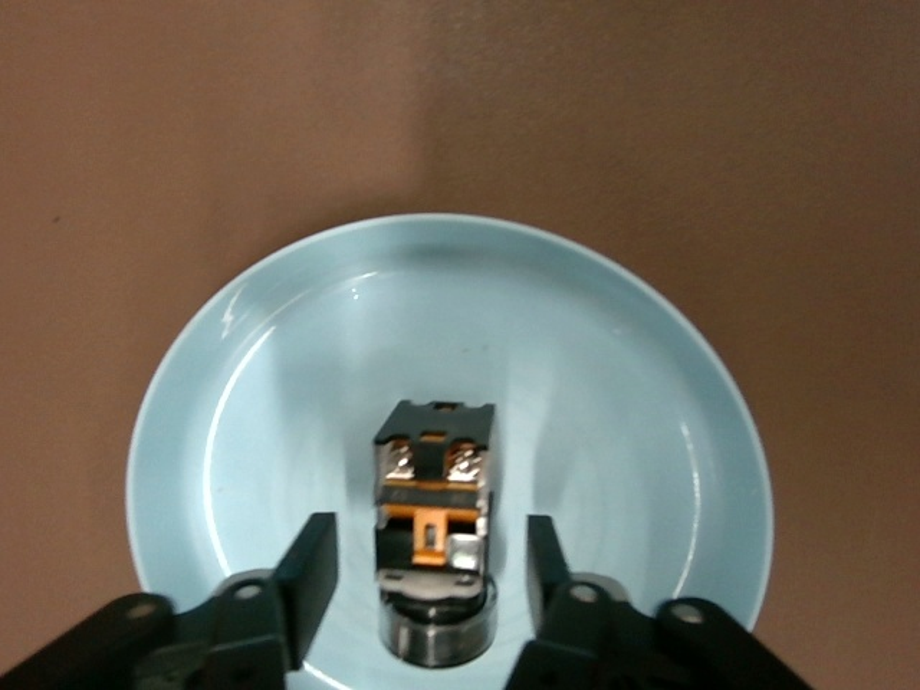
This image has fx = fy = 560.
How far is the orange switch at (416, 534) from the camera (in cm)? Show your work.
True size ≈ 2.8 cm
Edge pixels: (374, 534), (489, 534)
Apparent size = 489 - 374 = 115 px
Depth = focal length * true size / apparent size = 560 * 2.8 / 115 = 13.6 cm
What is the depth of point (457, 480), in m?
0.135
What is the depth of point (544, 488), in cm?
17.0
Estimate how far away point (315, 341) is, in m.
0.163
